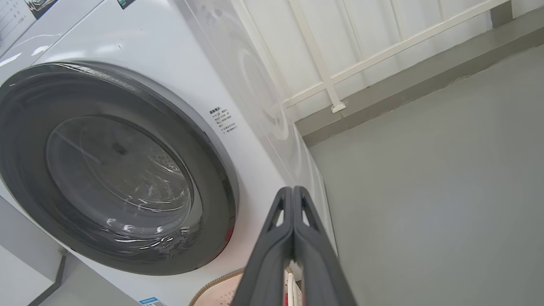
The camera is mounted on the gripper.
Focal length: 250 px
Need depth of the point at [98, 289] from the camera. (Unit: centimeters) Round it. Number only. 121
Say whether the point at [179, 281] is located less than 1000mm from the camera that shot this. Yep
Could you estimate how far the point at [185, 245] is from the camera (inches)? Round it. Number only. 22
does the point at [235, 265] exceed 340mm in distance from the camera Yep
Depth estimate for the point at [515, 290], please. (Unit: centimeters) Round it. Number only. 40
